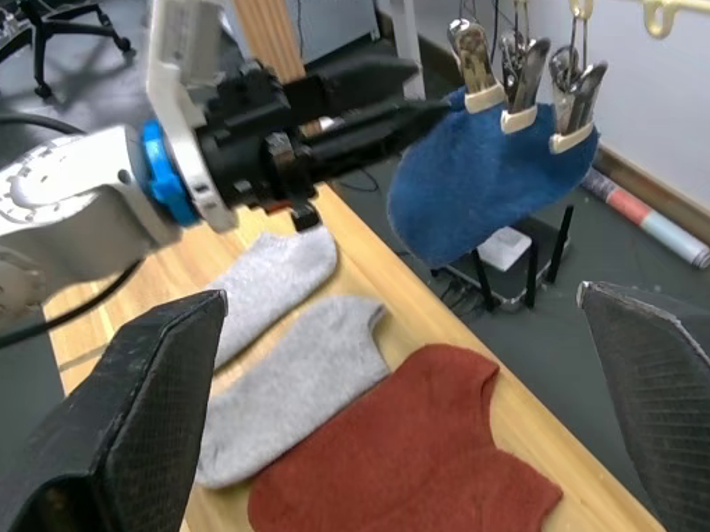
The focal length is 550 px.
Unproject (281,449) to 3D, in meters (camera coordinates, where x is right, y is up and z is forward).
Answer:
(-0.048, -0.119, 0.365)

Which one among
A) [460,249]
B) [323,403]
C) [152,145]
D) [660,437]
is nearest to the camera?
[660,437]

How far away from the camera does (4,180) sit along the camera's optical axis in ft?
0.773

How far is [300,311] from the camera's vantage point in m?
0.451

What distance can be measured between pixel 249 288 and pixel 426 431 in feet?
0.627

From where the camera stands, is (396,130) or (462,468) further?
(462,468)

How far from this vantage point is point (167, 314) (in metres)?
0.087

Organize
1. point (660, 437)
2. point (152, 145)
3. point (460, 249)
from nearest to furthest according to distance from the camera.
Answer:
1. point (660, 437)
2. point (152, 145)
3. point (460, 249)

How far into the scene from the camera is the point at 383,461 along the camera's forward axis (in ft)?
1.172

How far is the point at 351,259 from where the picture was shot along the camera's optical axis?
0.475m

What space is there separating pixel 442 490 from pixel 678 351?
29.2 cm

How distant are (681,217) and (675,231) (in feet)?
0.116

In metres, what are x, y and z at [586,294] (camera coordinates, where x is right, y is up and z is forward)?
(0.044, -0.005, 0.105)

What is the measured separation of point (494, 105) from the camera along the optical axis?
0.260 m

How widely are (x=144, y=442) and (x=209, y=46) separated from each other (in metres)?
0.184

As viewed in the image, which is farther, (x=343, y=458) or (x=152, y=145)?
(x=343, y=458)

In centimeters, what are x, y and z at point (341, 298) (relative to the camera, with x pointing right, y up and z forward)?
(-1.1, -2.6, 44.3)

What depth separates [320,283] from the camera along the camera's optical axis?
462 mm

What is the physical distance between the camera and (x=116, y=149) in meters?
0.233

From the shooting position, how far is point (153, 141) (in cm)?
23.8

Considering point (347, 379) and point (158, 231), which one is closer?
point (158, 231)

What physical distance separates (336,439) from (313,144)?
213 mm
